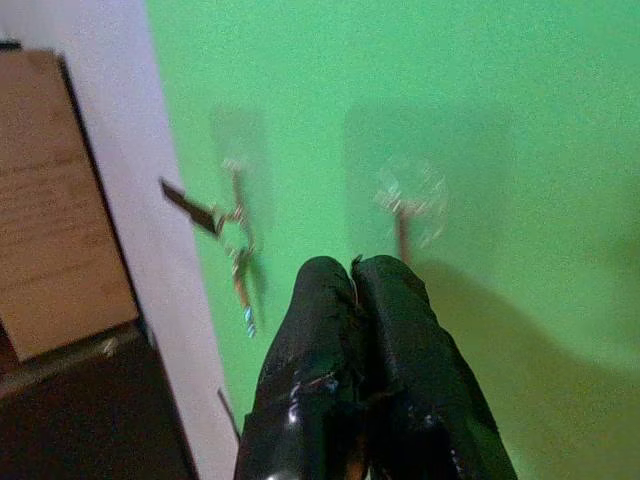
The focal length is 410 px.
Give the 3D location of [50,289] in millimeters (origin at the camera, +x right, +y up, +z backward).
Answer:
(-366, -74, -544)

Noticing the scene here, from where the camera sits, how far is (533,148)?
0.273ft

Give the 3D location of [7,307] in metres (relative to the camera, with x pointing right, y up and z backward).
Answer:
(-0.408, -0.095, -0.523)

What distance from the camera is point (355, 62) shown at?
115mm

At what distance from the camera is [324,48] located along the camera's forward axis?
0.12 m

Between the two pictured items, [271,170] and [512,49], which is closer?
[512,49]

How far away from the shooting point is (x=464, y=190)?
0.324ft

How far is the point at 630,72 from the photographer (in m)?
0.07

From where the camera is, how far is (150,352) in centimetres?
60.4

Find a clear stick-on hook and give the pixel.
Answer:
(407, 196)

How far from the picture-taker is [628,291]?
0.252ft

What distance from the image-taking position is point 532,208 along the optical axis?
0.285 ft

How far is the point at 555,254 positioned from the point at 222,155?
16.0 centimetres

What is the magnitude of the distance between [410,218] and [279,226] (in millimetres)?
77

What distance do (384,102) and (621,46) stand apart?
0.06 meters

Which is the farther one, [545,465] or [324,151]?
[324,151]

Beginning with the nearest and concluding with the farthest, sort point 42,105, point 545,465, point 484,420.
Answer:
point 484,420, point 545,465, point 42,105

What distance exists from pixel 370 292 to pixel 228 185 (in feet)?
0.46
